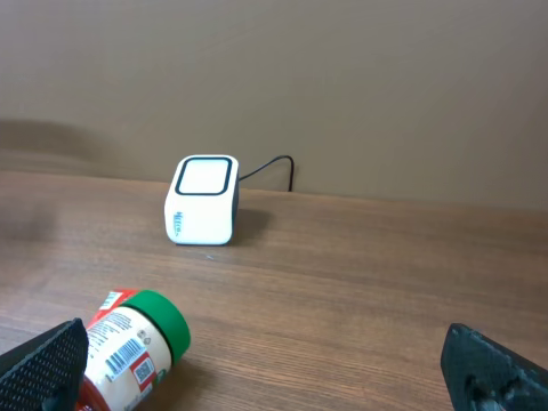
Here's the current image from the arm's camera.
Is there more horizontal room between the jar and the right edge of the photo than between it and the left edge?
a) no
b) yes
b

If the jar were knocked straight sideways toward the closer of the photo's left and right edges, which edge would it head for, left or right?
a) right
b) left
b

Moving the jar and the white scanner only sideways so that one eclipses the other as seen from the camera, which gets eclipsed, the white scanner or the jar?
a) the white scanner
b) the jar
a

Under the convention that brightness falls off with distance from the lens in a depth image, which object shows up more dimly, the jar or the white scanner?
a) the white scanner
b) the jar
a

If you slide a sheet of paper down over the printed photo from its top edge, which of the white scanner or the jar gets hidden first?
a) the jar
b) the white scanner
b

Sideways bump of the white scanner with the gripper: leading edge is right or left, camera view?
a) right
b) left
b

